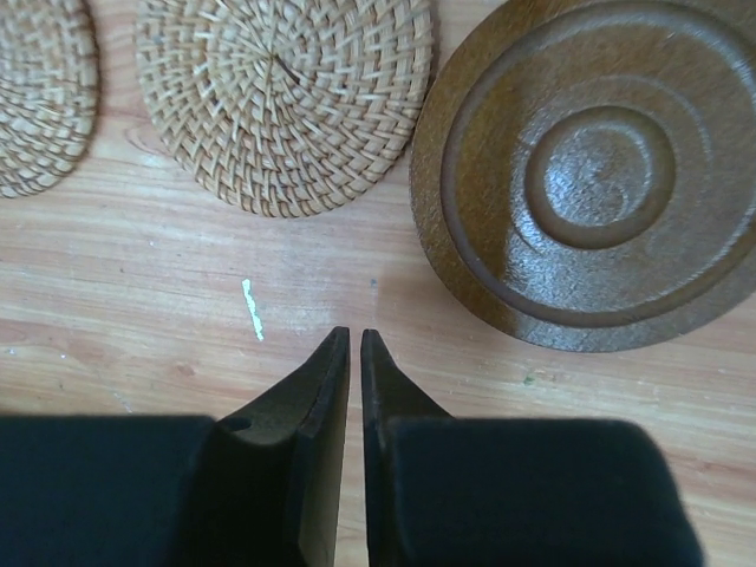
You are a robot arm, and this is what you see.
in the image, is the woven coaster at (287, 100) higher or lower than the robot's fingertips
Higher.
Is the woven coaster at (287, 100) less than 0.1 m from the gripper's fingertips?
yes
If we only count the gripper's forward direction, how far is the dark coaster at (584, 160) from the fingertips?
3.1 cm.
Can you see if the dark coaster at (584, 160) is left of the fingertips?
no
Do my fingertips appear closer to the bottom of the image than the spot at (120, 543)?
No.
